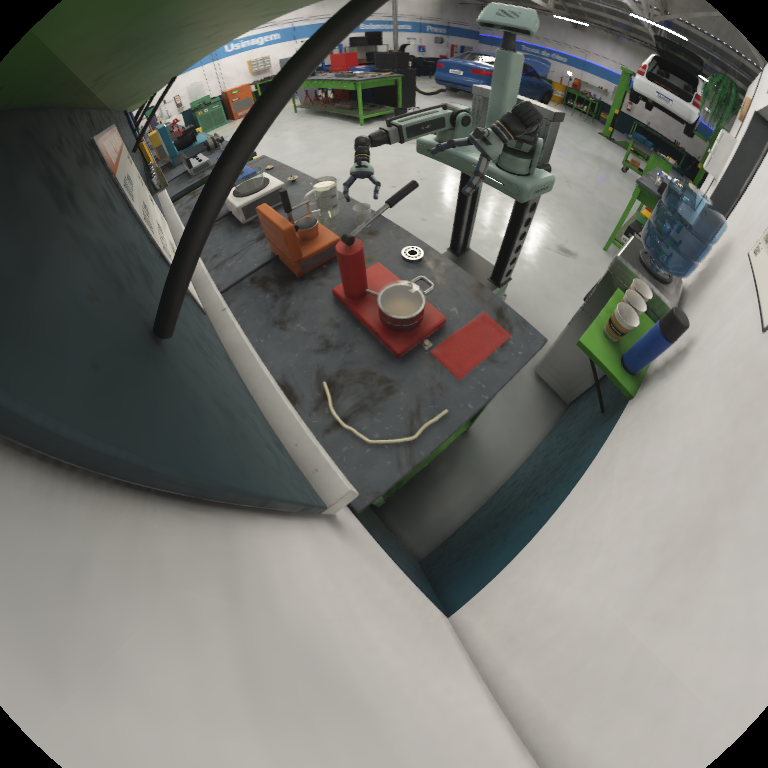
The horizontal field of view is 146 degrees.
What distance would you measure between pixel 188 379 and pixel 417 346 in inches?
26.21

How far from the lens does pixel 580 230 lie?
94.06 inches

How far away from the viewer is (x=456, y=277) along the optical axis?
0.892 m

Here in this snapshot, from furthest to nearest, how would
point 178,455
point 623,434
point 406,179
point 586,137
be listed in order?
point 586,137 > point 406,179 > point 623,434 > point 178,455

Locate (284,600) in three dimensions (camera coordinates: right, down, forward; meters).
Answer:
(-0.046, 0.101, 0.110)

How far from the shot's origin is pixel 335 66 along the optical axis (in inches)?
150.63

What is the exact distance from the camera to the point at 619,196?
9.506 ft

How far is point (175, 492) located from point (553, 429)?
1762mm

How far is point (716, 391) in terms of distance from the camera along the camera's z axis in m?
0.284

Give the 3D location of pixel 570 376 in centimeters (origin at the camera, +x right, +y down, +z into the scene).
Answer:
(103.0, -4.1, 145.0)

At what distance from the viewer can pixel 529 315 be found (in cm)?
190.3

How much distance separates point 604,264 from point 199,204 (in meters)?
3.179

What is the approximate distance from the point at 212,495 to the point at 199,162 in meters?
2.416

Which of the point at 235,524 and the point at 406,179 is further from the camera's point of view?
the point at 406,179

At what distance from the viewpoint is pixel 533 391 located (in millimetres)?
1663

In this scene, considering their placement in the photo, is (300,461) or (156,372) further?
(300,461)

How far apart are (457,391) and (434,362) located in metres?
0.097

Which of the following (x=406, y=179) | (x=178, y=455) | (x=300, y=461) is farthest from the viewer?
(x=406, y=179)

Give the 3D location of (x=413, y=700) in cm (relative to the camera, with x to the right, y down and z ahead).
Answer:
(1.7, 18.1, 10.4)

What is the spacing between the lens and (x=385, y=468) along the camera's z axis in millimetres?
655

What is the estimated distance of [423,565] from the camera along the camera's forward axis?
1169 millimetres

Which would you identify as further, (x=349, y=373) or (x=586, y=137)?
(x=586, y=137)

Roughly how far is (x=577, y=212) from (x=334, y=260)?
324.5 centimetres
